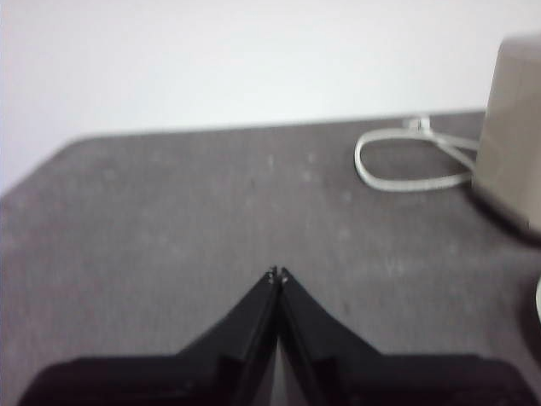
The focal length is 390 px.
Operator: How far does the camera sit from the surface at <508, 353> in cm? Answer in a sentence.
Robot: From the look of it, the surface at <508, 353> is 26.3 cm from the camera.
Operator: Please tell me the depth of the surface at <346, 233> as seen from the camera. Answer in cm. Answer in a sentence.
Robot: The surface at <346, 233> has a depth from the camera of 40.7 cm.
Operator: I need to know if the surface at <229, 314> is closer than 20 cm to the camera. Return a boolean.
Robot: true
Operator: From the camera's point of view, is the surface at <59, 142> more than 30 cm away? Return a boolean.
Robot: true
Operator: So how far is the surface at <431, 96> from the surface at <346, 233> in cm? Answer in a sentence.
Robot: As the crow flies, the surface at <431, 96> to the surface at <346, 233> is 50.7 cm.
